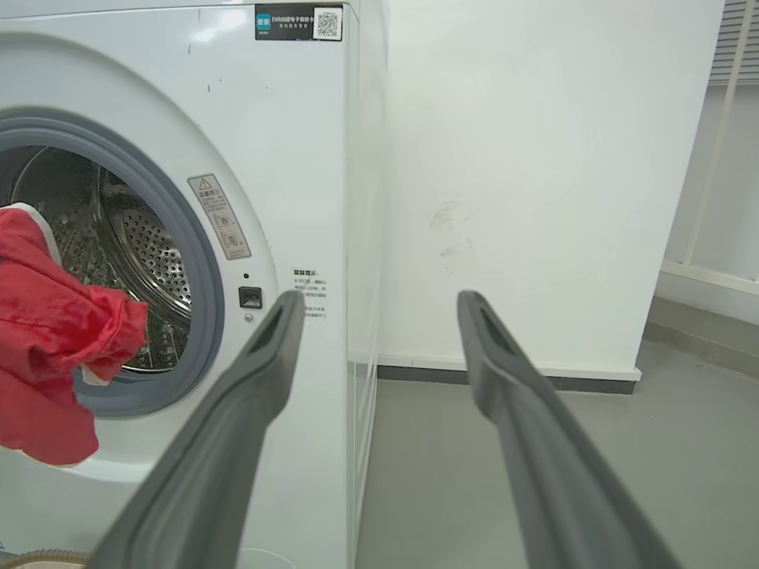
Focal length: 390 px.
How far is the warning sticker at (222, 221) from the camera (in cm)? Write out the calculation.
Actual size ≈ 8.3 cm
Edges: (200, 176), (241, 257)
Size in the image = sqrt((241 - 200)^2 + (257 - 176)^2) = 91 px
Depth = focal length * actual size / size in the image = 390 * 8.3 / 91 = 35.6 cm
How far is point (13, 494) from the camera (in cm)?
50.7
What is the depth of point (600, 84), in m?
0.83
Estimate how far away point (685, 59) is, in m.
0.80
